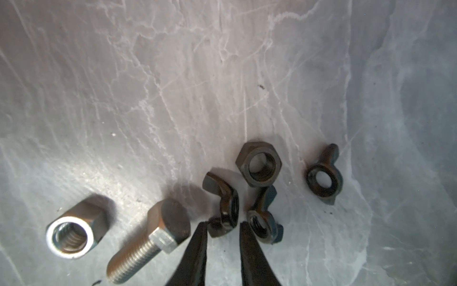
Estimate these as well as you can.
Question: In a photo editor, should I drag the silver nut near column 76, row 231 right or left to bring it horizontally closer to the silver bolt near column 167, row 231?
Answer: Right

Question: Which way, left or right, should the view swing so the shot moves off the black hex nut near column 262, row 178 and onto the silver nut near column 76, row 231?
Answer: Left

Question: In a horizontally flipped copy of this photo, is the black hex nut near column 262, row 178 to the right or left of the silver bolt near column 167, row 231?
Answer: Left

